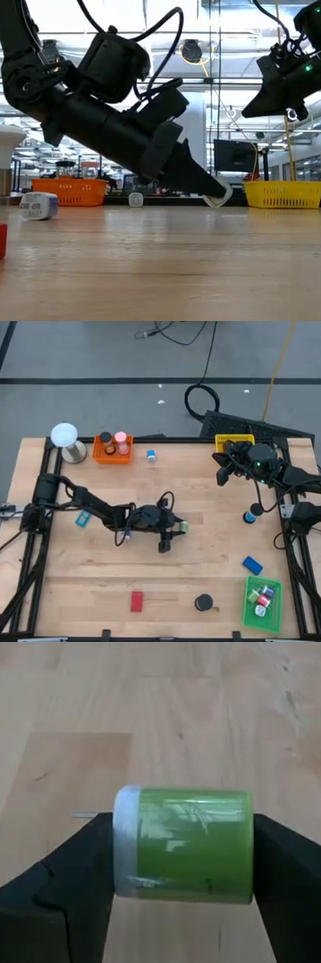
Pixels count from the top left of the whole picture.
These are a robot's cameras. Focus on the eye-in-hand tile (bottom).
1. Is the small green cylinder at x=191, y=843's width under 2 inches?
yes
